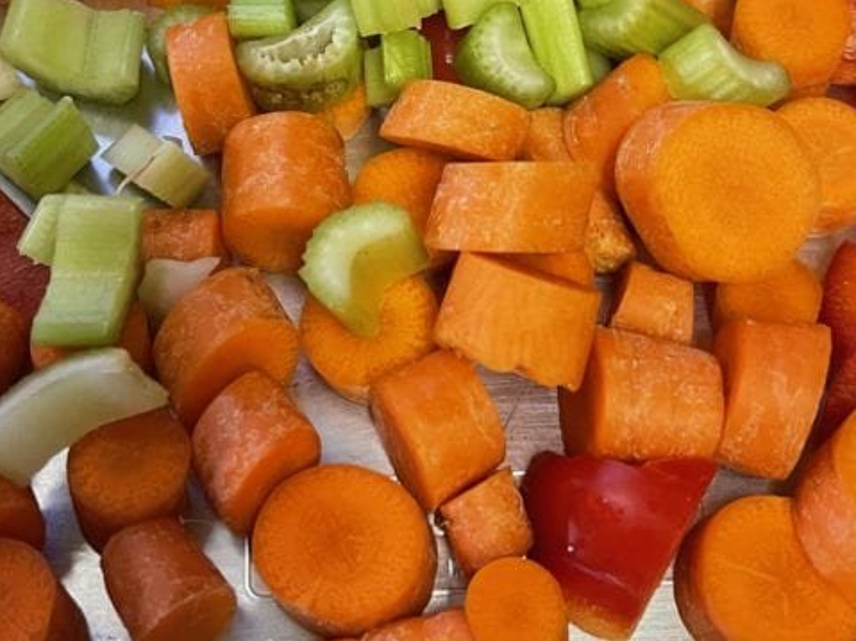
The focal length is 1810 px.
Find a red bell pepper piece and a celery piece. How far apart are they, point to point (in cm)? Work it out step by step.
Red bell pepper piece: pixel (610, 531), depth ≈ 31.9 cm
Celery piece: pixel (59, 406), depth ≈ 31.8 cm
Gap across the image ≈ 9.9 cm
Depth gap = 31.9 - 31.8 = 0.1 cm
Total distance = sqrt(gap across the image^2 + depth gap^2) = sqrt(9.9^2 + 0.1^2) = 9.9 cm
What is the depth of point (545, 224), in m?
0.339
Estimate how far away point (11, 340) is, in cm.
33.8
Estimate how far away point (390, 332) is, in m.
0.346
